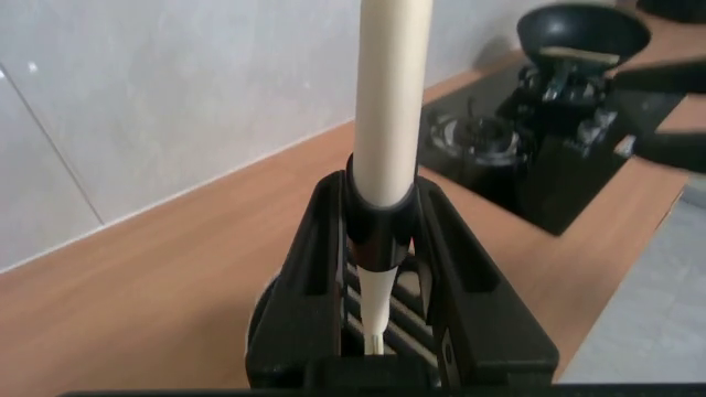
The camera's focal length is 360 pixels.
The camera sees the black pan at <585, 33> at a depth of 35.6 in.
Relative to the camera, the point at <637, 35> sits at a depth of 32.4 in.
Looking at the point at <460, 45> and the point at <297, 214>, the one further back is the point at <460, 45>.
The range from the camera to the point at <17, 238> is 19.3 in.
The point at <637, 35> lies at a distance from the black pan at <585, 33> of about 4.5 in.
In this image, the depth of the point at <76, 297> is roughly 17.7 in.
